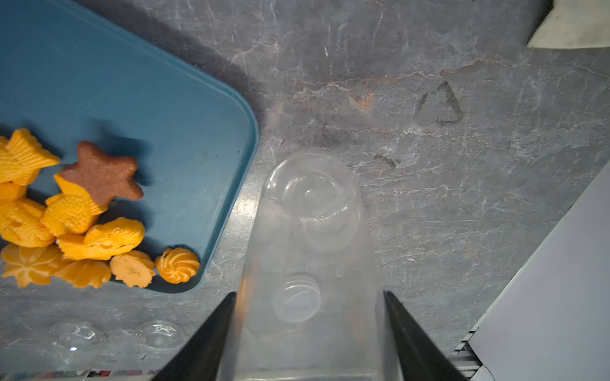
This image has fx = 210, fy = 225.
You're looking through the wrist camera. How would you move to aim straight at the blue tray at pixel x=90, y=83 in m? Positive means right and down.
[-0.159, -0.080]
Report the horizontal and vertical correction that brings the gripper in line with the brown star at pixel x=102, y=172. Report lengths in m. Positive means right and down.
[-0.160, -0.022]
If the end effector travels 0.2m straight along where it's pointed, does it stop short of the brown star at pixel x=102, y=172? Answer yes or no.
no
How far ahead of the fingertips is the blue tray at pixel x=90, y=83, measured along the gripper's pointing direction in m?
0.105
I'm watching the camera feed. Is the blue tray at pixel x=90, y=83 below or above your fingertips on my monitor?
above
